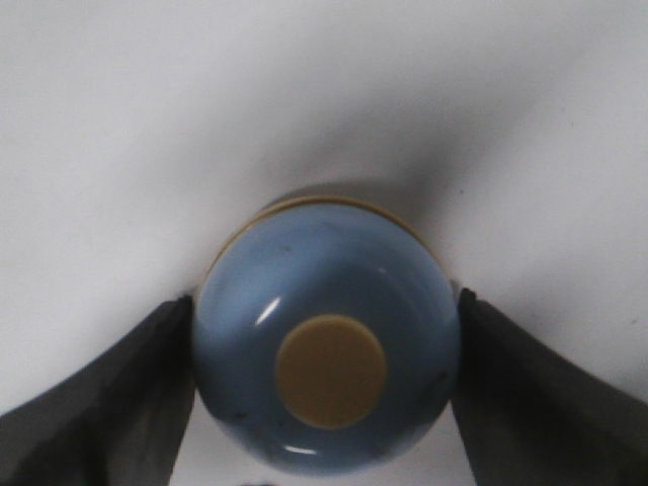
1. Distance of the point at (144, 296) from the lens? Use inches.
Looks like 5.0 in.
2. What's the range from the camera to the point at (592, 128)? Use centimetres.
That's 12.8 cm.
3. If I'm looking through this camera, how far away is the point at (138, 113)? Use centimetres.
The depth is 12.8 cm.
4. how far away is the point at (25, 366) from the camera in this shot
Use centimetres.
Looks like 12.9 cm.
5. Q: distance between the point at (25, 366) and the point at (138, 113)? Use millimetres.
About 71 mm.
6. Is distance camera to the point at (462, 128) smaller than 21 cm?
Yes
